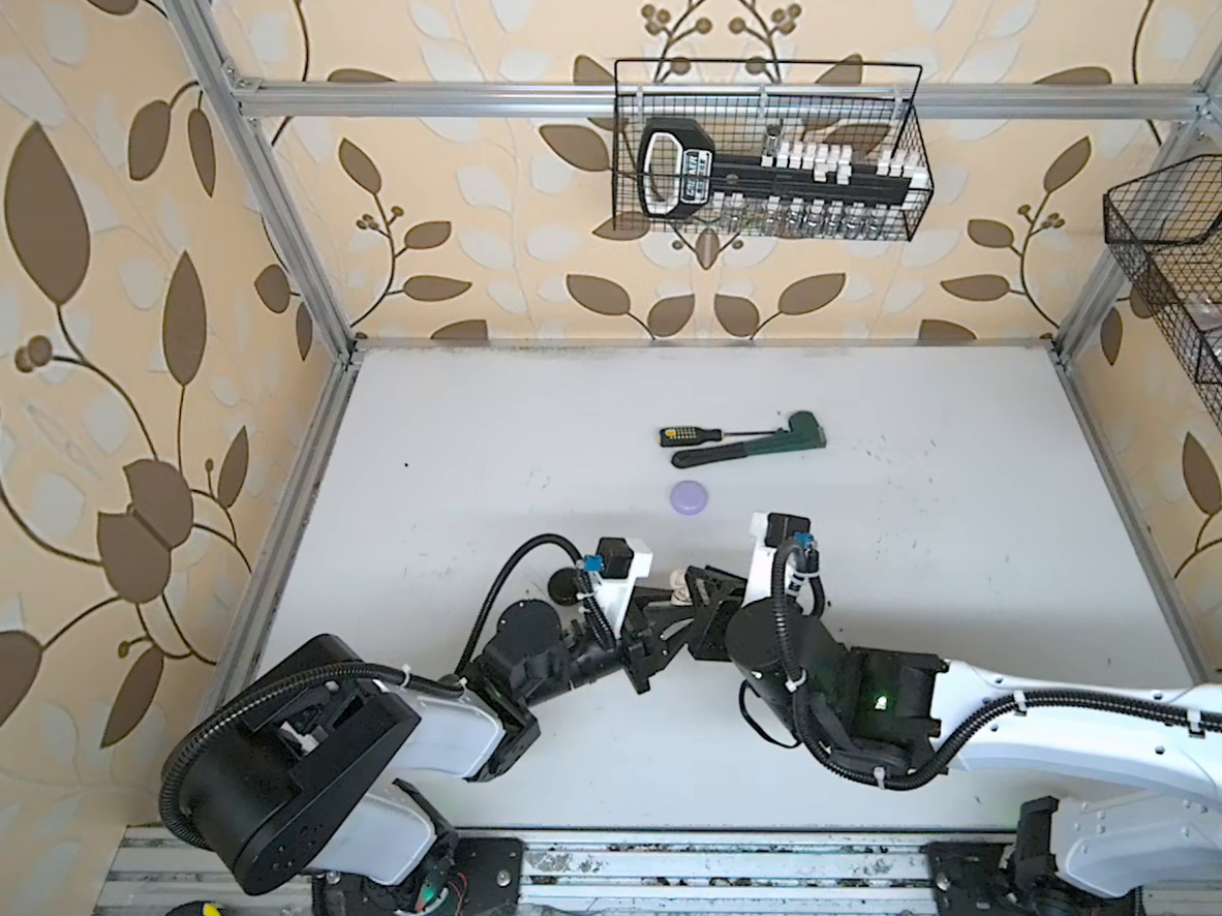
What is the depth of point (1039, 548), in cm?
99.9
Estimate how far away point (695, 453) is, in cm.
108.3
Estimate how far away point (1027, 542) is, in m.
0.998
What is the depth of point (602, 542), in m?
0.718
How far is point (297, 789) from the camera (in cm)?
44.4
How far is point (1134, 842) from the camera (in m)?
0.560
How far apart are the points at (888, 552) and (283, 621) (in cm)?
77.1
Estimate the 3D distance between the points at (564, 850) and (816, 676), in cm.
41.3
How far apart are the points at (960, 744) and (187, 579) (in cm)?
83.8
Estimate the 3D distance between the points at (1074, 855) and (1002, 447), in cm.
60.4
